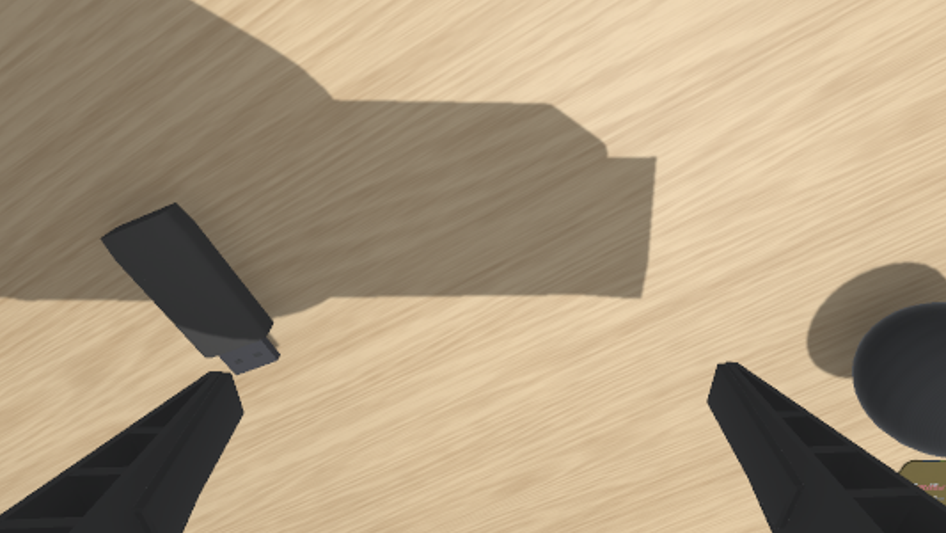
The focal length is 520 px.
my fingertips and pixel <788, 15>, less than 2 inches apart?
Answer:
No.
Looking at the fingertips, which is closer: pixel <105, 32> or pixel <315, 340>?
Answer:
pixel <315, 340>
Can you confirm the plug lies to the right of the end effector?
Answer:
No.
